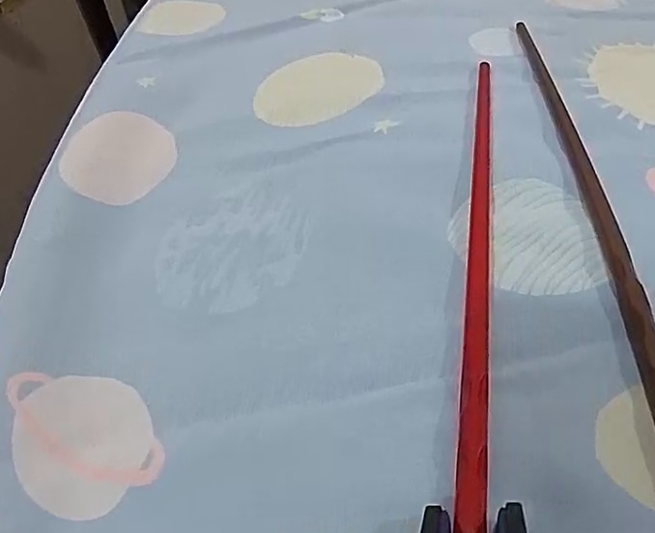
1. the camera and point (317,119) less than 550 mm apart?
Yes.
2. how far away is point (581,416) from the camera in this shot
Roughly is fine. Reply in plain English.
128 mm, roughly.
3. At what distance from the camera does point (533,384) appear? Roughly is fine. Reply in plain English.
It's roughly 136 mm from the lens.
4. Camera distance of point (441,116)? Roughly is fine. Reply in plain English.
The camera is 209 mm from point (441,116).
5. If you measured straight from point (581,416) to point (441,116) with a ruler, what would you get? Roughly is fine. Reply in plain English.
Estimated: 123 mm.
